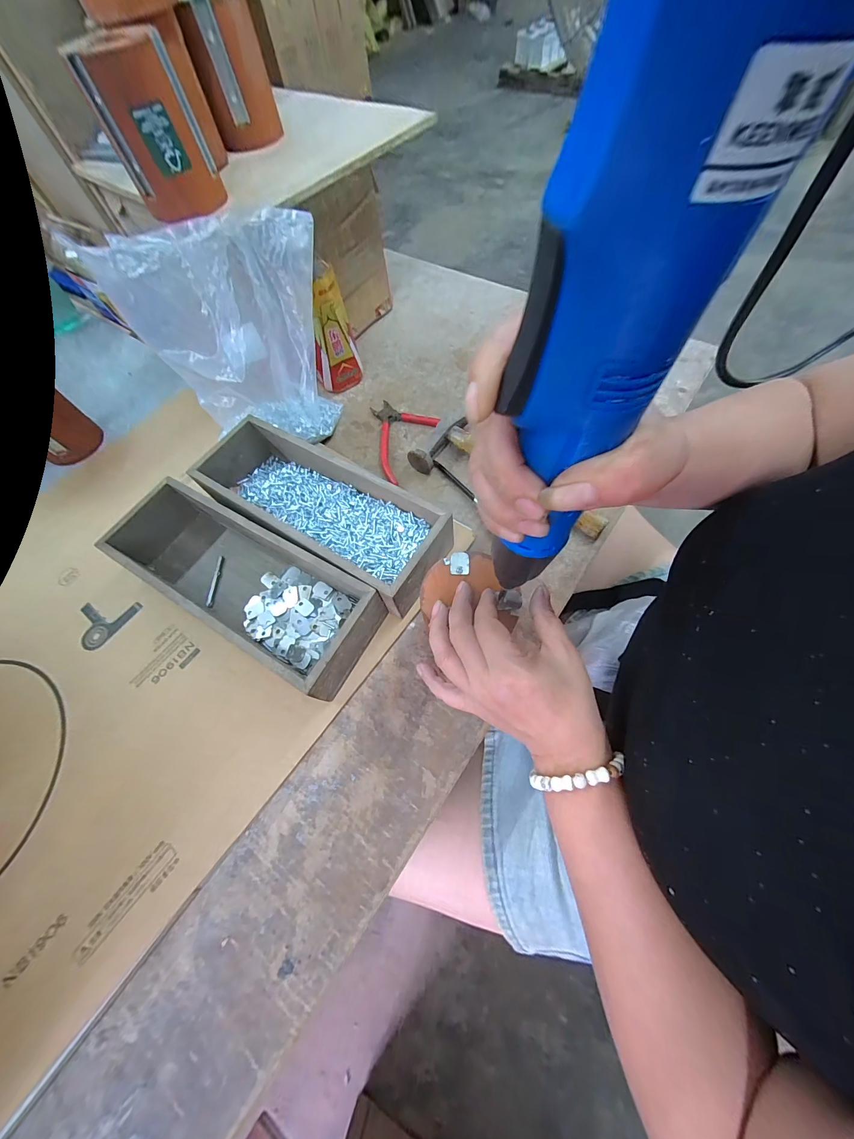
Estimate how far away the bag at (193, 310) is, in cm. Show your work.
Endpoints: (48, 234), (312, 234)
Physical size ≈ 29.9 cm
Size in pixels = 312 − 48 = 264 px
Focal length ≈ 360 px
Distance from the camera = focal length × physical size / size in pixels = 360 × 29.9 / 264 = 40.8 cm
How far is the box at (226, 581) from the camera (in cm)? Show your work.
Endpoints: (139, 504), (360, 657)
Physical size ≈ 27.2 cm
Size in pixels = √((360 − 139)² + (657 − 504)²) = 269 px
Distance from the camera = focal length × physical size / size in pixels = 360 × 27.2 / 269 = 36.4 cm
